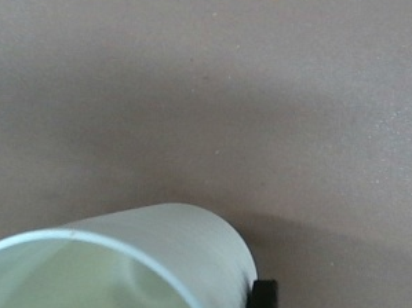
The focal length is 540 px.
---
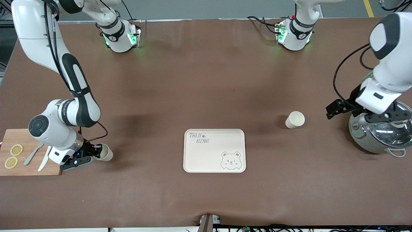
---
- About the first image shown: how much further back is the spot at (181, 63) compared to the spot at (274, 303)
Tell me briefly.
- The spot at (181, 63) is farther by 0.070 m.
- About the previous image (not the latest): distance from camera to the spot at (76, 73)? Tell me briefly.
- About 0.225 m from the camera.
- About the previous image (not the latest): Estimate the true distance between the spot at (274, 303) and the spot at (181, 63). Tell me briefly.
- Approximately 0.108 m.
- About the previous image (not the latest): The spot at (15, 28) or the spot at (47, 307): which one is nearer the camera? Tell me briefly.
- That would be the spot at (47, 307).
